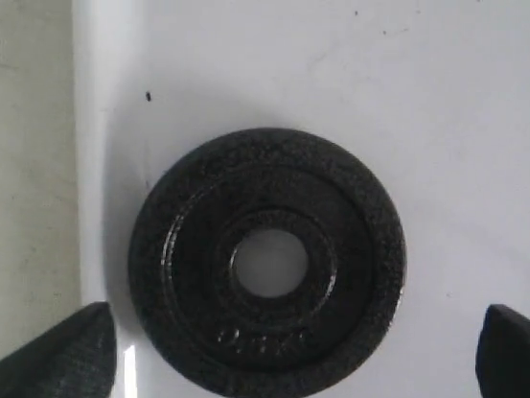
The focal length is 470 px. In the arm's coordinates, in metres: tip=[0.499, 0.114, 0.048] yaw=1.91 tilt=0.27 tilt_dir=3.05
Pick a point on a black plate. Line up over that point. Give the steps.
Black plate: at (267, 265)
Spot straight below the gripper: (287, 292)
Error right in the picture: about -0.006 m
Error up in the picture: about 0.007 m
Picture right, in the arm's axes = (cos(yaw), sin(yaw)) = (cos(1.91), sin(1.91)) = (-0.333, 0.943)
Picture up, in the arm's axes = (-sin(yaw), cos(yaw)) = (-0.943, -0.333)
Move = error right * picture right + error up * picture up = -0.006 * (-0.333, 0.943) + 0.007 * (-0.943, -0.333) = (-0.005, -0.008) m
Target = tip + move = (0.499, 0.114) + (-0.005, -0.008) = (0.494, 0.106) m
Length of the move = sqrt((-0.005)^2 + (-0.008)^2) = 0.009 m
Lined up to begin with (within 0.02 m)? 0.009 < 0.02, so yes
